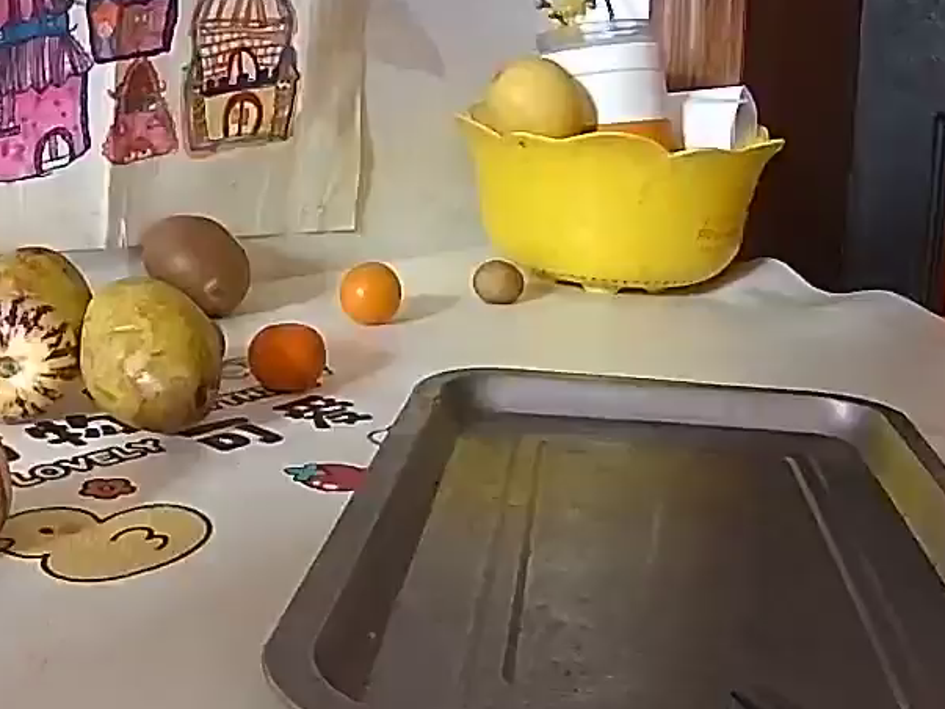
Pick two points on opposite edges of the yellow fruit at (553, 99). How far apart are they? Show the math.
True size ≈ 6.7 cm
Edges: (482, 92), (594, 103)
Apparent size = √((594 − 482)² + (103 − 92)²) = 113 px
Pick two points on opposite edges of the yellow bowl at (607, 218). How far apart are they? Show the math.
True size ≈ 17.1 cm
Edges: (476, 199), (747, 216)
Apparent size = √((747 − 476)² + (216 − 199)²) = 272 px
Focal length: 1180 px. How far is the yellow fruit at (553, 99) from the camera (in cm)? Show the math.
Distance from the camera = focal length × true size / apparent size = 1180 × 6.7 / 113 = 70.0 cm
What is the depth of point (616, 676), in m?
0.284
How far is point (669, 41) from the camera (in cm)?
79.4
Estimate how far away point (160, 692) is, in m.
0.280
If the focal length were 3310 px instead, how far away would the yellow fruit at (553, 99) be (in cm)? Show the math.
Distance from the camera = focal length × true size / apparent size = 3310 × 6.7 / 113 = 196.3 cm
